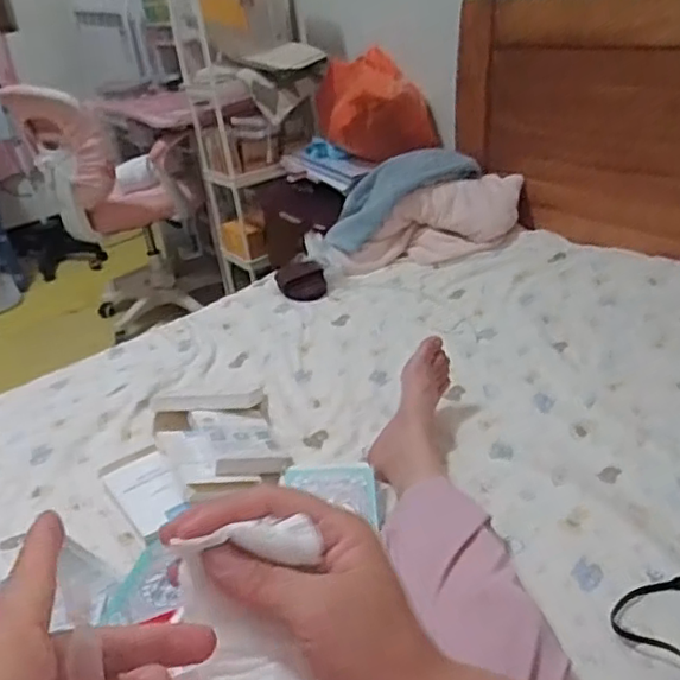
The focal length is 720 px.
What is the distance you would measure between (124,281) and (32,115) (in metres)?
0.712

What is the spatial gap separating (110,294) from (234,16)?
44.64 inches

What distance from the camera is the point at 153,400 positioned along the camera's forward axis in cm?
112.7

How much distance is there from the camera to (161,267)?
8.687 ft

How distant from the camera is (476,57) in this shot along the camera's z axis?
1.654 metres

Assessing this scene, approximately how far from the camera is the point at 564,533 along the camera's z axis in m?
0.820

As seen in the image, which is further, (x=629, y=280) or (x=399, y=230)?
(x=399, y=230)

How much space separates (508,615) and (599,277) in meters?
0.915

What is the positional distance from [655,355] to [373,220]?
65.3cm

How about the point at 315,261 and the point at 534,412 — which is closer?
the point at 534,412

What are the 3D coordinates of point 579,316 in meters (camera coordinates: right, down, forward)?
(0.419, -0.041, 1.269)

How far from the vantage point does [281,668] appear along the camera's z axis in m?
0.285

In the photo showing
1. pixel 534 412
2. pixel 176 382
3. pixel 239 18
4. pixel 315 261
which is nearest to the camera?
pixel 534 412

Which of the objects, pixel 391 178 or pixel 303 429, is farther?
pixel 391 178

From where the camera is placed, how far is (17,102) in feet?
7.337

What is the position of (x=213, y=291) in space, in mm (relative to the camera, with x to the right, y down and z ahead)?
(-435, -166, 2461)

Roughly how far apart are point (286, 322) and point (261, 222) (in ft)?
2.758

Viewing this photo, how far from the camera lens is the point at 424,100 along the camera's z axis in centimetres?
195.1

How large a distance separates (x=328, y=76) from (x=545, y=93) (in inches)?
27.55

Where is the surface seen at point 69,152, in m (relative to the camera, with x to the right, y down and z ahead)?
(-0.818, -0.566, 2.172)

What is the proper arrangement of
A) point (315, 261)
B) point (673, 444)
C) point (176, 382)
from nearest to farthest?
point (673, 444) → point (176, 382) → point (315, 261)

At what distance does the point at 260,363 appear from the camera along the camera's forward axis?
1.272 meters

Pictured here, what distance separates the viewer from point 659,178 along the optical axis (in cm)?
148.0
